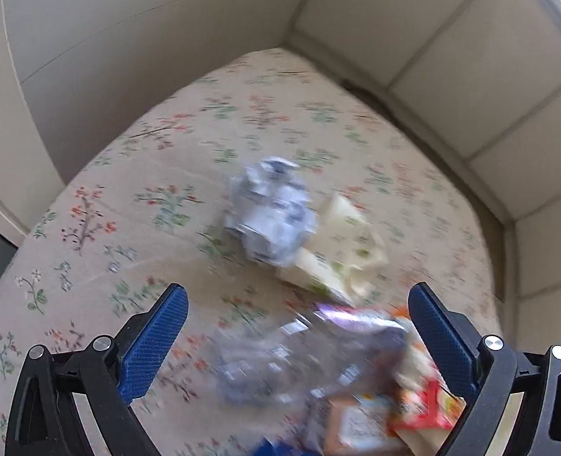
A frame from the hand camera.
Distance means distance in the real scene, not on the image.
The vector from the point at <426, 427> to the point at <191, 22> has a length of 0.617 m.
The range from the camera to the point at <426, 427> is 0.149 m.
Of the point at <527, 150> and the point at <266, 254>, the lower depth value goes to the point at <266, 254>.
